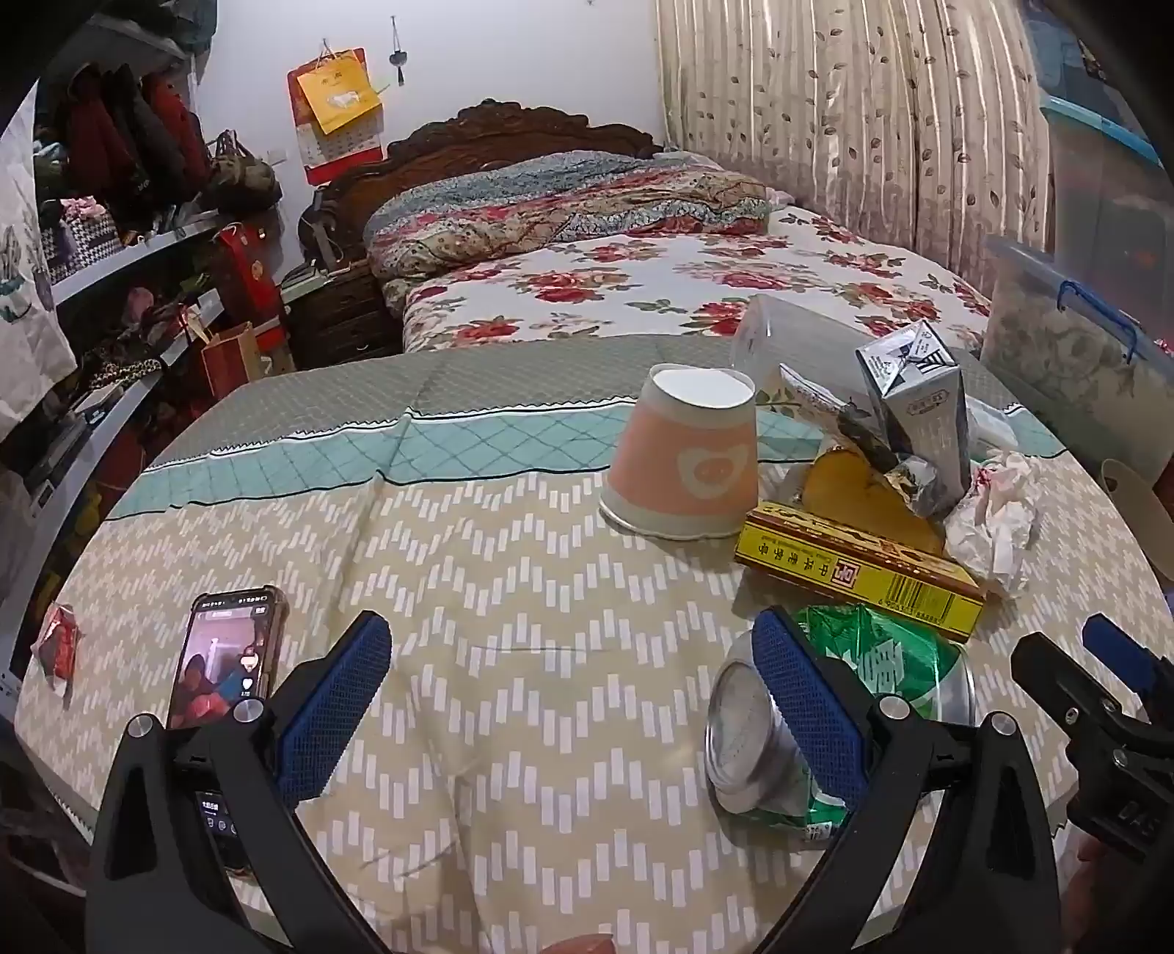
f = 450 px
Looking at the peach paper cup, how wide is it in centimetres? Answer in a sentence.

It's about 7.2 cm across.

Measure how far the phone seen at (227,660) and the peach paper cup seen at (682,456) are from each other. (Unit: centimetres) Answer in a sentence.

My estimate is 26.3 cm.

